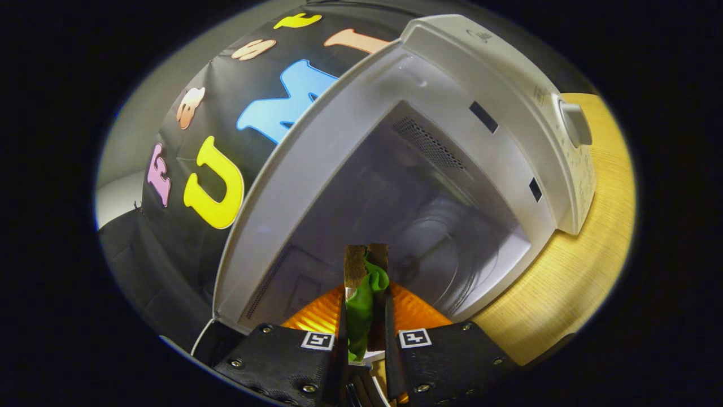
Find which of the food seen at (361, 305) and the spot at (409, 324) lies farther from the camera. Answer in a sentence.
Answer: Between the food seen at (361, 305) and the spot at (409, 324), the one lying at greater depth is the food seen at (361, 305).
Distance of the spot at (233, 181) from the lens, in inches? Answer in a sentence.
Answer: In camera coordinates, the spot at (233, 181) has a depth of 18.5 in.
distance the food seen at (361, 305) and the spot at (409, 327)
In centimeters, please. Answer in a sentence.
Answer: In the real scene, the food seen at (361, 305) and the spot at (409, 327) are separated by 3.6 cm, point to point.
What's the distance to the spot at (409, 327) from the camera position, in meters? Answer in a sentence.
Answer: The camera is separated from the spot at (409, 327) by 0.073 m.
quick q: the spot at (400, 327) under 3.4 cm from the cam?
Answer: no
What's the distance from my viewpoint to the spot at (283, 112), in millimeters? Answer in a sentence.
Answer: Relative to the camera, the spot at (283, 112) sits at a depth of 431 mm.
